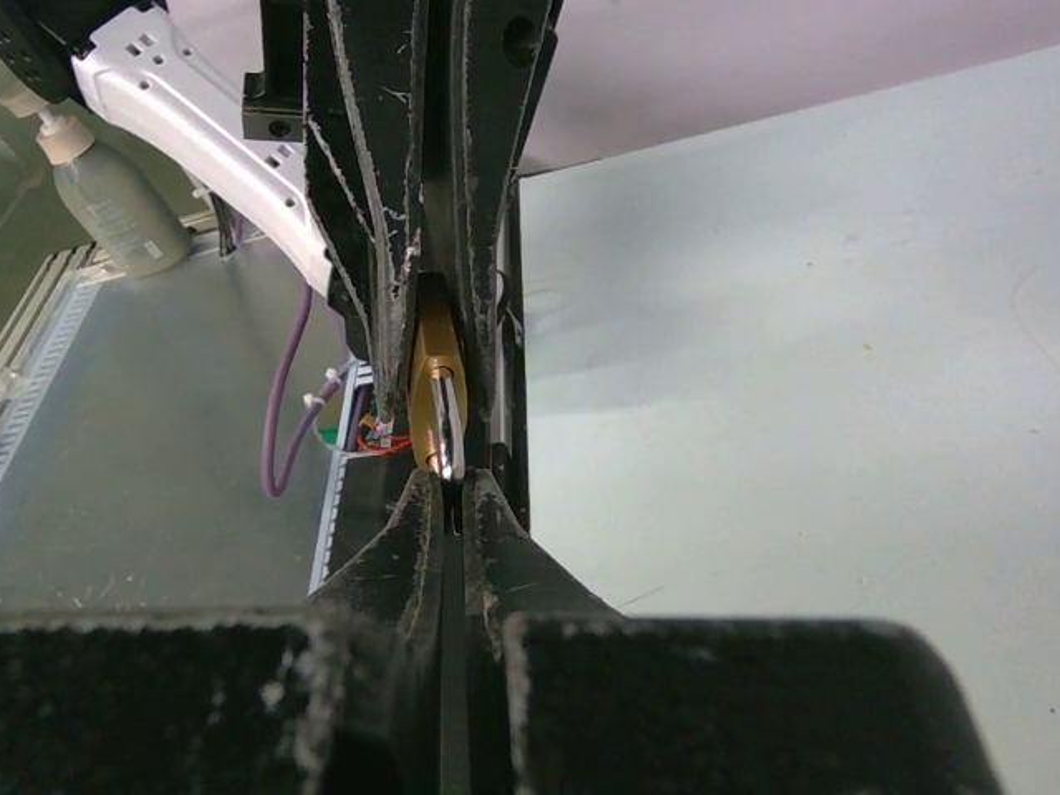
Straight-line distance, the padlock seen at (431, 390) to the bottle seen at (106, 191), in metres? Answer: 0.666
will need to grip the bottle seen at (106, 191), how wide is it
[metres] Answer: 0.075
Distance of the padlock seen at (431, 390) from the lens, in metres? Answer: 0.147
